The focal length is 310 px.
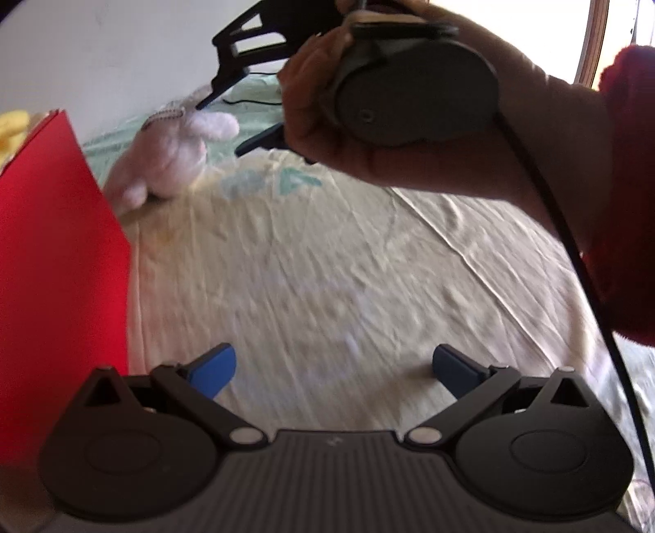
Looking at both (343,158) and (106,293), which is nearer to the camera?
(343,158)

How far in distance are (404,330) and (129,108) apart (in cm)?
57.5

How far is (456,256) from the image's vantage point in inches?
7.46

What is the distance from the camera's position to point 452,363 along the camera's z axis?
11.5cm

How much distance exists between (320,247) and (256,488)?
0.538 feet

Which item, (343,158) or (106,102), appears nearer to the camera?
(343,158)

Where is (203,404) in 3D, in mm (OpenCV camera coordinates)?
(-36, 35, 70)

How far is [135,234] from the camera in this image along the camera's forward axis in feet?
0.706

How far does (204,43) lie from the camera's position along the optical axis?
0.377m

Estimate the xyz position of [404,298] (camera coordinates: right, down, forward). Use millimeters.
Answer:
(38, 15, 171)

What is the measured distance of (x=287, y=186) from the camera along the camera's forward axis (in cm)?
24.0

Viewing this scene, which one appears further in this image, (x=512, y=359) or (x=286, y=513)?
(x=512, y=359)

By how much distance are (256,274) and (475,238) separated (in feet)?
0.491

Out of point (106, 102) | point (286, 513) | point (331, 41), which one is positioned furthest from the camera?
point (106, 102)

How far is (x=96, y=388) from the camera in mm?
65

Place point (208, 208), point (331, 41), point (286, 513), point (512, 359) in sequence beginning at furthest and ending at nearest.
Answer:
1. point (208, 208)
2. point (512, 359)
3. point (331, 41)
4. point (286, 513)

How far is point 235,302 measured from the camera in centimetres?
17.3

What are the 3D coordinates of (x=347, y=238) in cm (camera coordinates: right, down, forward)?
(0.6, -2.3, 20.2)

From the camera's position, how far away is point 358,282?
179 mm

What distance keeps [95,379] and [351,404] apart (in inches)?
4.32

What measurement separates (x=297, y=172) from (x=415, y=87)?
0.195m

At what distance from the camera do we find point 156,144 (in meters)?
0.194

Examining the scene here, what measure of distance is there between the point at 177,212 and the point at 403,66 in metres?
0.223
